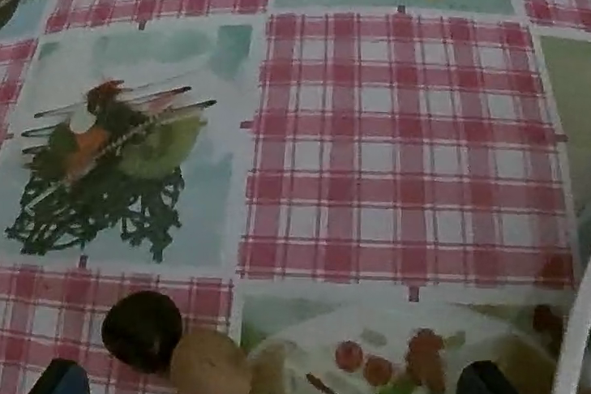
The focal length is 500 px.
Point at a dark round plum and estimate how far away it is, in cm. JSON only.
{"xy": [142, 331], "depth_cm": 15.1}
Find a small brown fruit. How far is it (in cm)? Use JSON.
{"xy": [211, 370], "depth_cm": 14.3}
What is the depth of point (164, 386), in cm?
16.3
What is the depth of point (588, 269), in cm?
12.5
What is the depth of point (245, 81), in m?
0.202
